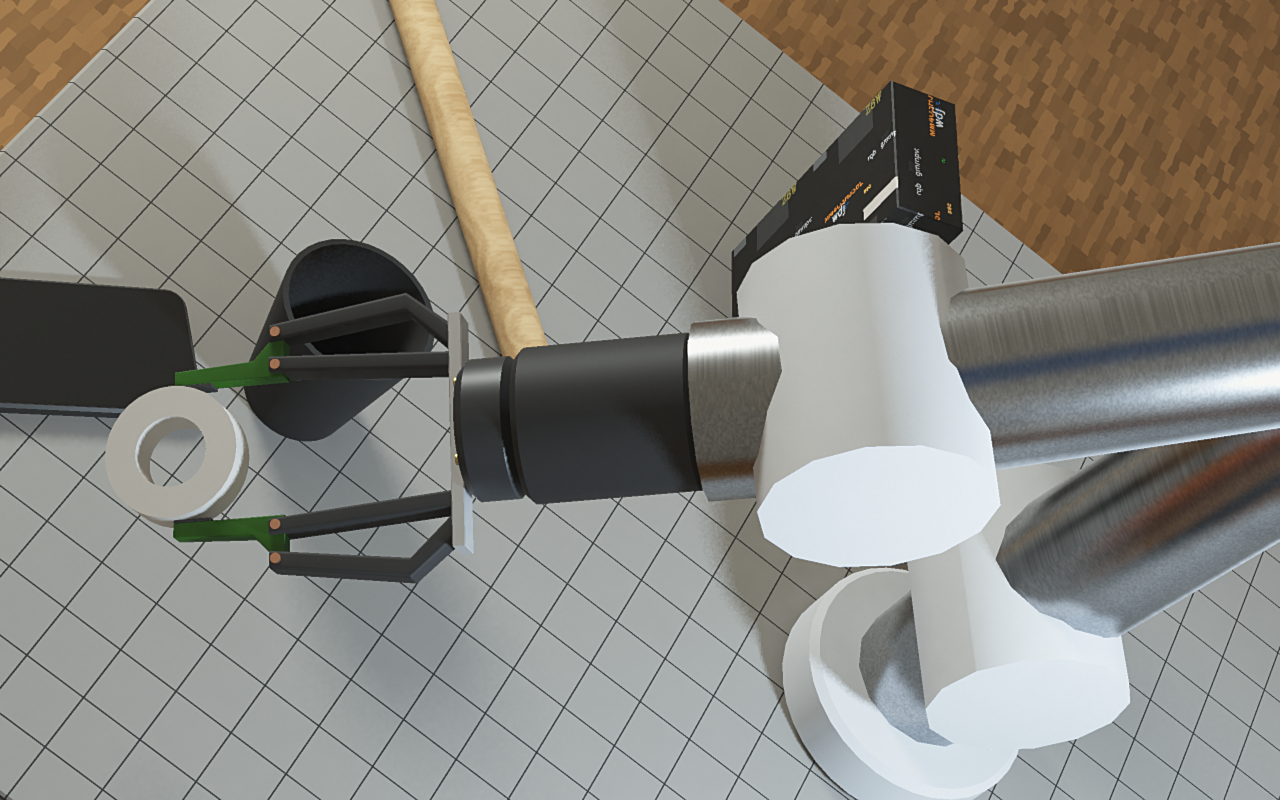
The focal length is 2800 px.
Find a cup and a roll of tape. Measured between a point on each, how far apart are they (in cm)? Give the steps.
Cup: at (322, 290), depth ≈ 138.0 cm
Roll of tape: at (149, 429), depth ≈ 122.6 cm
Gap across the image ≈ 8.9 cm
Depth gap = 138.0 - 122.6 = 15.4 cm
Distance = √(gap across the image² + depth gap²) = √(8.9² + 15.4²) = 17.8 cm
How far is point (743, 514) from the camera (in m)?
1.50
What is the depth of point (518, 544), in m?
1.42
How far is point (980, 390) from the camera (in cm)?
114.4
